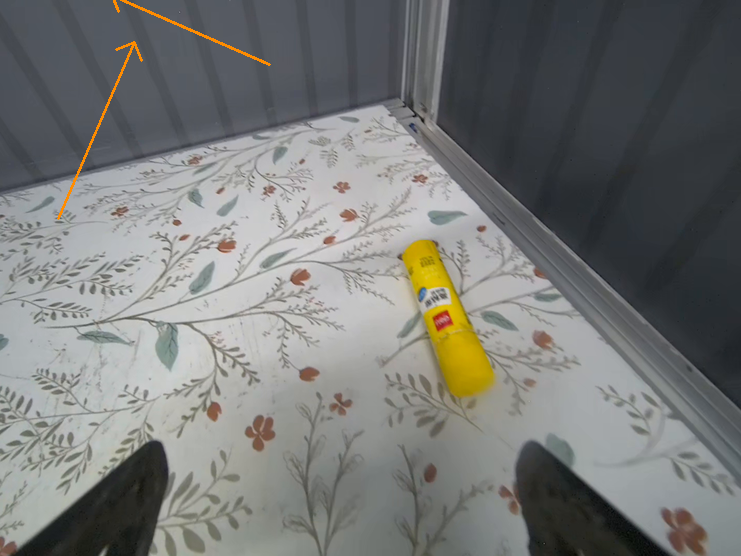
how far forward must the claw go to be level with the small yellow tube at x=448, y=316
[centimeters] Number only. 11
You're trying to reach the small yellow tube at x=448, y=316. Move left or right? right
